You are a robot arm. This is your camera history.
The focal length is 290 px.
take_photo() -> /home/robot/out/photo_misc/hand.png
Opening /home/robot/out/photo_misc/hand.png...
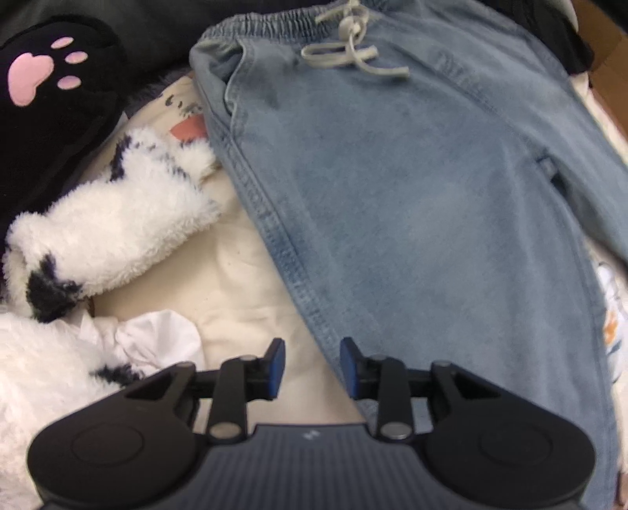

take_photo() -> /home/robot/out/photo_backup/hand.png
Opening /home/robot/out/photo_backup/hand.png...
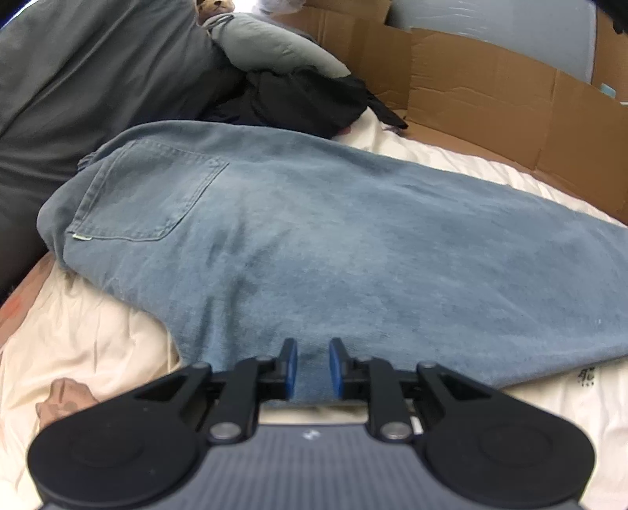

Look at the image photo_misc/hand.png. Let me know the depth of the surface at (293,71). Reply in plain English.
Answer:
Its depth is about 9.2 inches.
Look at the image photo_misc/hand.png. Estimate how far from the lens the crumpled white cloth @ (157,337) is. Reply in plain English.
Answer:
Roughly 6.9 inches from the viewpoint.
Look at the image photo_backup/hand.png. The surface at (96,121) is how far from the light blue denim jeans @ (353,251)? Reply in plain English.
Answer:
They're about 16.5 inches apart.
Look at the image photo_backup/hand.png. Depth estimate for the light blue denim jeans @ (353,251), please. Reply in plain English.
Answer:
It's about 8.7 inches away.
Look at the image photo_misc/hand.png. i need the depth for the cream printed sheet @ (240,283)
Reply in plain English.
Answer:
It's roughly 8.1 inches from the lens.
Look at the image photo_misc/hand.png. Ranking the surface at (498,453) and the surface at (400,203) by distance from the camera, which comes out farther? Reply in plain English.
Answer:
It would be the surface at (400,203).
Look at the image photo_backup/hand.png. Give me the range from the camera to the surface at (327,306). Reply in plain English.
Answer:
The camera is 7.4 inches from the surface at (327,306).
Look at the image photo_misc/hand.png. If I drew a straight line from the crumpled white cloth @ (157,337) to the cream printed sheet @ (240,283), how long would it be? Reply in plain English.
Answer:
My estimate is 2.9 inches.
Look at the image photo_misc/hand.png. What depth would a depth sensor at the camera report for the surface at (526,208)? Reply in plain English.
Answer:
About 8.2 inches from the camera.
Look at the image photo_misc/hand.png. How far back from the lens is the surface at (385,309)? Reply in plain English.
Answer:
The camera is 7.5 inches from the surface at (385,309).
